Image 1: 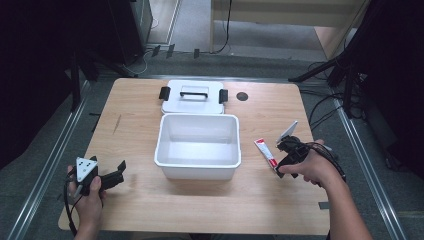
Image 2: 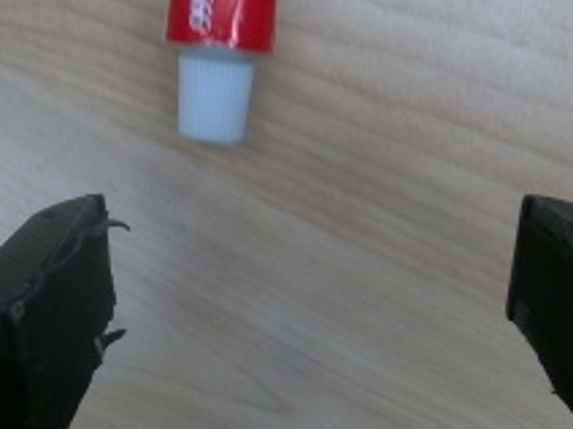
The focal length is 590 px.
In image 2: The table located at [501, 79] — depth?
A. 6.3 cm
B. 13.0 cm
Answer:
B
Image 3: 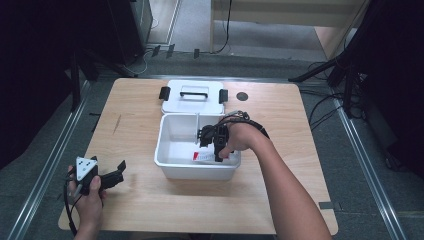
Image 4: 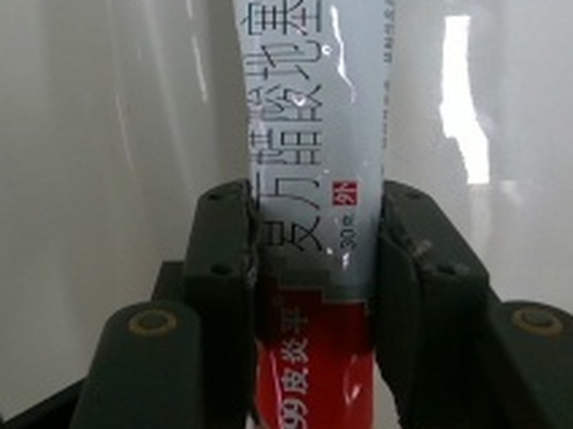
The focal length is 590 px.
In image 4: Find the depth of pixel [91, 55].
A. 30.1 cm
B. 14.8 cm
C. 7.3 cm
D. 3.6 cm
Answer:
B
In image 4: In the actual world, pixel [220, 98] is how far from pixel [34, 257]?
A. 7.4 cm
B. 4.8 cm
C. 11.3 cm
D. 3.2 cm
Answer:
A
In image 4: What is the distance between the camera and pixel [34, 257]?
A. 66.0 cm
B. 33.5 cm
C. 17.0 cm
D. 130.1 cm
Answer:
C
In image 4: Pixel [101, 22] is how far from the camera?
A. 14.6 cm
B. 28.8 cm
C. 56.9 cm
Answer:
A
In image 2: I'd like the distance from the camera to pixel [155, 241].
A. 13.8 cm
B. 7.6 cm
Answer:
A
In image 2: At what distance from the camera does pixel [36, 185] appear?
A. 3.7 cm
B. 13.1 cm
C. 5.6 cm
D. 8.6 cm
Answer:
B
